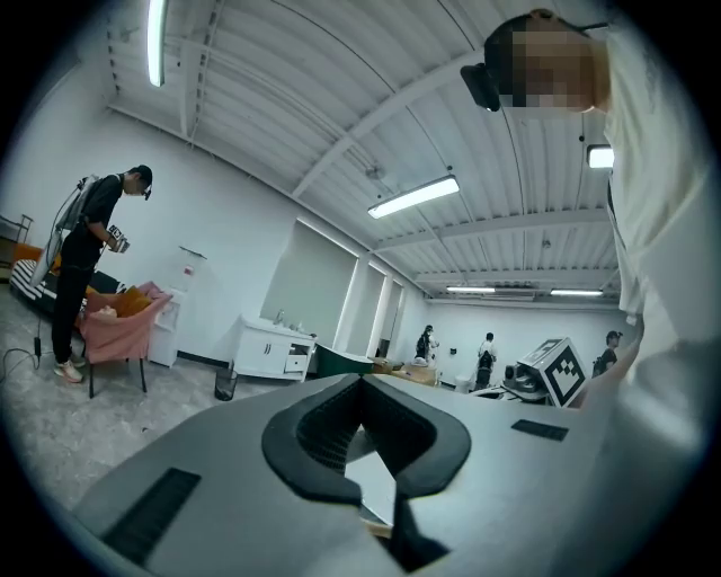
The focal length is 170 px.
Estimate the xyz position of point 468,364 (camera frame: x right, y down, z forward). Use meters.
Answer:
(2.981, 2.151, 4.058)

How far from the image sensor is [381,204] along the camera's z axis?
6.499ft

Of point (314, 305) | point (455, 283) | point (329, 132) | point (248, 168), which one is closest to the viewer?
point (329, 132)

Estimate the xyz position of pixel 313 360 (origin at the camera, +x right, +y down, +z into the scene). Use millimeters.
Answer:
(-813, 1238, 2717)

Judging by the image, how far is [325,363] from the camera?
99.53 inches

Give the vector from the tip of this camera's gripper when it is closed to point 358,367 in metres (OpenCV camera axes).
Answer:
(-0.053, 1.350, 2.692)

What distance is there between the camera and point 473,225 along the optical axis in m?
2.132

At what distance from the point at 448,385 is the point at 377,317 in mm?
2951

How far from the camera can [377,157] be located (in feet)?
5.420

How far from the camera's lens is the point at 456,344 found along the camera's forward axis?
442.6 cm

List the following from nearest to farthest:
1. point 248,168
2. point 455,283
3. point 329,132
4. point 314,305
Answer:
point 329,132
point 248,168
point 314,305
point 455,283

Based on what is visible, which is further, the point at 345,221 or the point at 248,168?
the point at 345,221

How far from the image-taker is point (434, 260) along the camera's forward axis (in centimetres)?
361.9

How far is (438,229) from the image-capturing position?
254.8 cm

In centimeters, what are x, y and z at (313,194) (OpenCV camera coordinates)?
(-78.1, -153.6, 253.0)

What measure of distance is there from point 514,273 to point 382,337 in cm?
342.2

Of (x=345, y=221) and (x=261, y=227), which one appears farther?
(x=345, y=221)

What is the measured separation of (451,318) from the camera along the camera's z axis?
4.756 m

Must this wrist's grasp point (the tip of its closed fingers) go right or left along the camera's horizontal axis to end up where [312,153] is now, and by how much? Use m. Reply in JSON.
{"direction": "left", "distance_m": 0.619}

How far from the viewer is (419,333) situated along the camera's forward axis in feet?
16.582

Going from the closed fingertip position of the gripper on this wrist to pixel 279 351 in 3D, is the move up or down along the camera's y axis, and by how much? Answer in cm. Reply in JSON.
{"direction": "down", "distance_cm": 76.8}

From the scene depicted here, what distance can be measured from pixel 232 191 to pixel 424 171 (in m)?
2.622

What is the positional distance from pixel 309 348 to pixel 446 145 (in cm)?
295.8

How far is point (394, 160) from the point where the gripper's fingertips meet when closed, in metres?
2.164

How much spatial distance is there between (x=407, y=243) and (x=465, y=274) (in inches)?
70.28

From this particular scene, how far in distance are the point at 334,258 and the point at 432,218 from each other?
6.209 ft

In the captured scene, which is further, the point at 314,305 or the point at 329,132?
the point at 314,305
